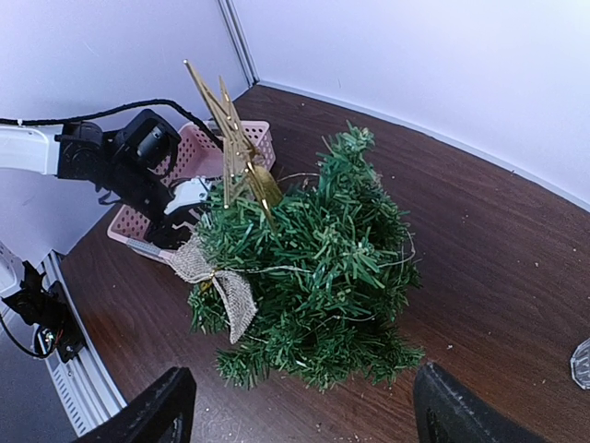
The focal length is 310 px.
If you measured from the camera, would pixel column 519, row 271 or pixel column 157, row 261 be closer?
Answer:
pixel column 519, row 271
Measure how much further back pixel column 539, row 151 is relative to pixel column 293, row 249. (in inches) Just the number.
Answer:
9.7
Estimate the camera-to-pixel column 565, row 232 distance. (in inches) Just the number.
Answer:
15.1
